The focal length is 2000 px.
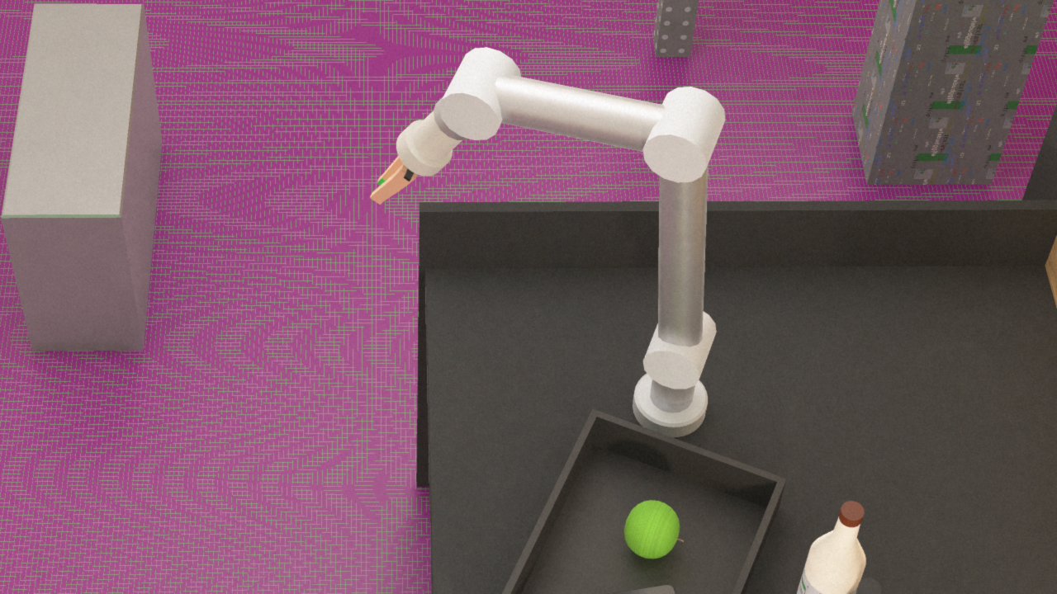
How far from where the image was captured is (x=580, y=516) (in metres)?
2.907

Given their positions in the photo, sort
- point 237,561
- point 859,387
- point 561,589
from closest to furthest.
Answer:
point 561,589
point 859,387
point 237,561

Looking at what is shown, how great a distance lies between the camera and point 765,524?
282.9cm

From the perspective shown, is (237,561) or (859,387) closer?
(859,387)

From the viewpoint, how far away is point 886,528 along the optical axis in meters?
2.924

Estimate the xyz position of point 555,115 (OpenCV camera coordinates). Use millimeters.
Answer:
(35, -238, 2615)

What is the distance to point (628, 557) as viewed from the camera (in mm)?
2868

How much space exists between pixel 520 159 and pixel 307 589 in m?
1.115

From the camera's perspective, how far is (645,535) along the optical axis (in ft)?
9.225

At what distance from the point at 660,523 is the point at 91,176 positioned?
1.351 m

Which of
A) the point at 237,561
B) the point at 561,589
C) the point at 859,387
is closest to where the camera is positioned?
the point at 561,589

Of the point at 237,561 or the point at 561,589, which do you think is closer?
the point at 561,589

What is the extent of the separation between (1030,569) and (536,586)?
0.717 metres

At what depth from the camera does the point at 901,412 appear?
3.059m

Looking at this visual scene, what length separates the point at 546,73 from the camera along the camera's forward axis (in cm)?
436.9

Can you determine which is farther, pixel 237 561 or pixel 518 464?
pixel 237 561

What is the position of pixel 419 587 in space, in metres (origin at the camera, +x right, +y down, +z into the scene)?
(-0.193, 0.515, 3.542)

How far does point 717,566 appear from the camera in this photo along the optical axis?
2.865 meters

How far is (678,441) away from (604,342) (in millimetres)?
266

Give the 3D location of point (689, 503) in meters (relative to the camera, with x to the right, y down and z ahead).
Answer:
(0.236, 0.303, 2.931)

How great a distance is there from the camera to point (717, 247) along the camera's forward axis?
318.5cm

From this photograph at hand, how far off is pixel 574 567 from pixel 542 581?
0.168ft

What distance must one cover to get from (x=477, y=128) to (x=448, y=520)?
0.597 meters
